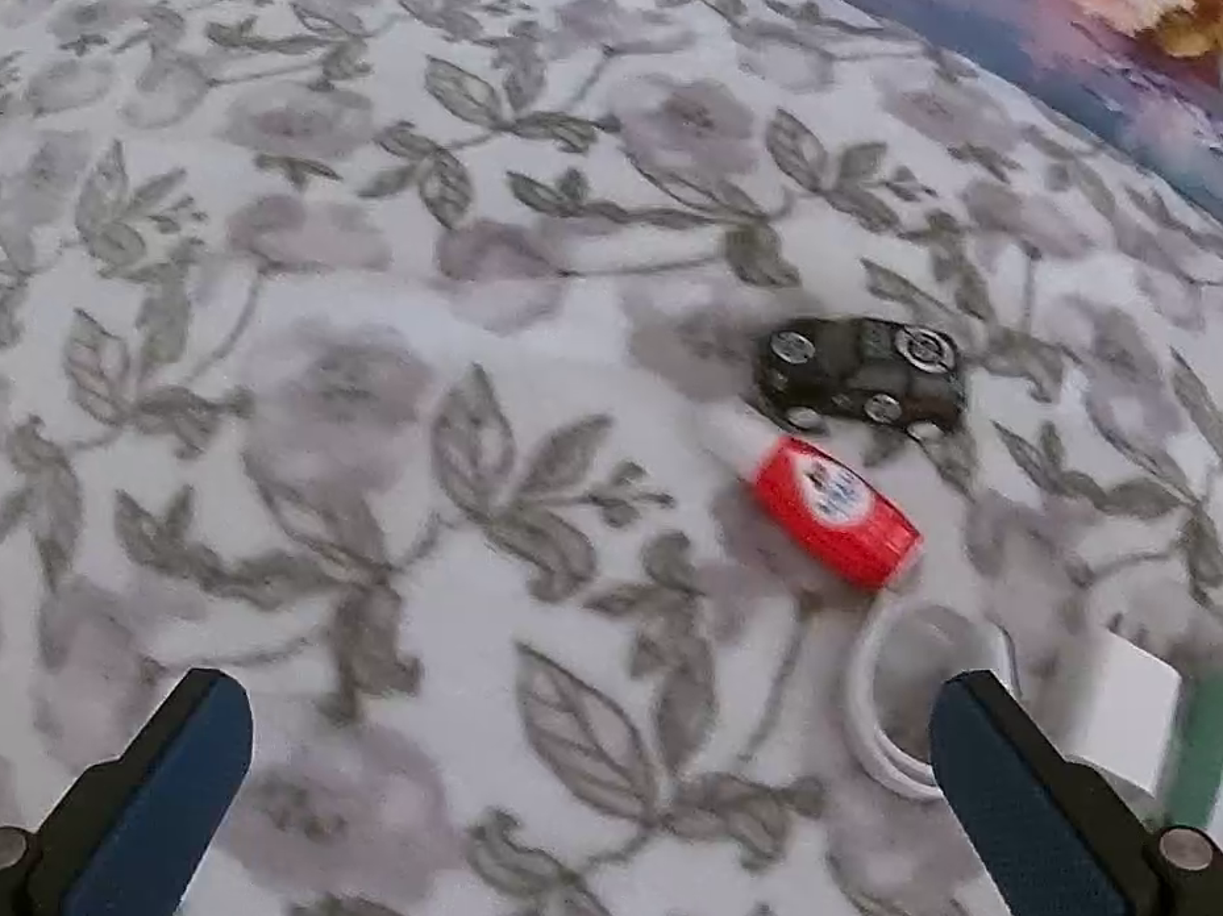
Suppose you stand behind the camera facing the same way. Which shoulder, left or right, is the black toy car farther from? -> Left
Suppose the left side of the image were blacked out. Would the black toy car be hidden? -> No
